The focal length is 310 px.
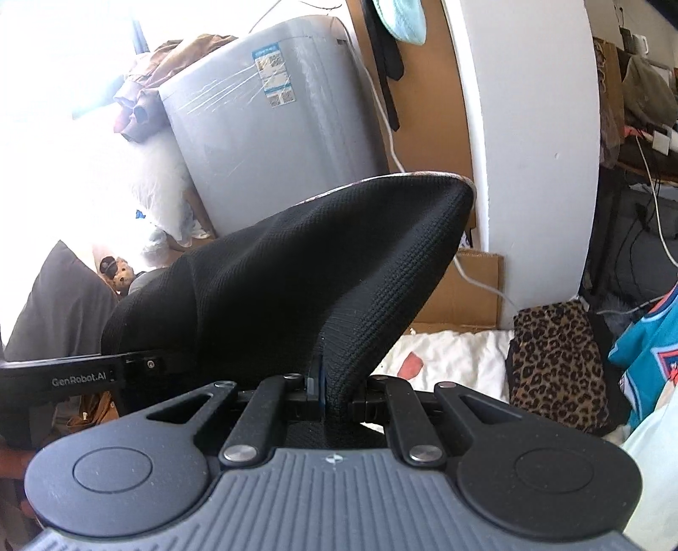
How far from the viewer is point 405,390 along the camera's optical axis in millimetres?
87

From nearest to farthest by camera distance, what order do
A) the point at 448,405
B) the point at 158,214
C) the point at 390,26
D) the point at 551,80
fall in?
the point at 448,405 → the point at 551,80 → the point at 390,26 → the point at 158,214

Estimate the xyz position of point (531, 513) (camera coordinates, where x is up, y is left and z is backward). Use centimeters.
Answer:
(-3.7, -3.2, -3.4)

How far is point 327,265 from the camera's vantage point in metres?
0.144

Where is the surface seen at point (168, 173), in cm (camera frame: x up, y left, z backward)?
(33.1, 48.5, -78.1)

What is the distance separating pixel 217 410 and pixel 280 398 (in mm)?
18

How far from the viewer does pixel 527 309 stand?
600 mm

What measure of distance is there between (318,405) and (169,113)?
2.996 ft

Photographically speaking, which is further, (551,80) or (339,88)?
(339,88)

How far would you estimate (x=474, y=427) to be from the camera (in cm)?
6.2

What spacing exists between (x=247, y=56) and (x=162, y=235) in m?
0.594

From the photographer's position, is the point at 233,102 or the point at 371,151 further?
the point at 371,151

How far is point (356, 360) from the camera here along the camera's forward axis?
0.101 m

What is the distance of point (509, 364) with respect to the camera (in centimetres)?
55.6

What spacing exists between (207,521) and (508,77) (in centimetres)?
57.0

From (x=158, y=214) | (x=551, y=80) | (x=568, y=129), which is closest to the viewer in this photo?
(x=551, y=80)

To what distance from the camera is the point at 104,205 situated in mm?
818

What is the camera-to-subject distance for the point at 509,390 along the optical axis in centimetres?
53.4

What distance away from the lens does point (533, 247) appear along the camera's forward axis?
54.4 cm

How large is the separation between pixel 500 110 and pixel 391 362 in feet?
1.859

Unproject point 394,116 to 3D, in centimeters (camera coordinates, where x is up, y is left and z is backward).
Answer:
(43.9, -15.2, -72.0)

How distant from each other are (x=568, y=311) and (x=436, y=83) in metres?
0.623

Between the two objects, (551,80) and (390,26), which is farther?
(390,26)
